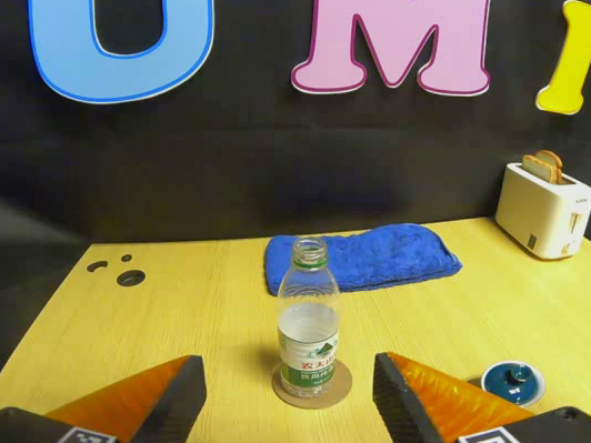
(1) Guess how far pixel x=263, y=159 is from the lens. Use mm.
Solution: 572 mm.
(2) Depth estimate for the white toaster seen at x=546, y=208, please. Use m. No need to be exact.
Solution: 0.57 m.
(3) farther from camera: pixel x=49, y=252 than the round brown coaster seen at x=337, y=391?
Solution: yes
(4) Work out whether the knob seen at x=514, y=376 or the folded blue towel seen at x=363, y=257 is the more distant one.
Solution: the folded blue towel
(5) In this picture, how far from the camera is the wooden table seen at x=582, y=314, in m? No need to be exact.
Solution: It's roughly 0.44 m from the lens.
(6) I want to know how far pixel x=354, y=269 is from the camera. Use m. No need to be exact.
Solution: That's 0.60 m.
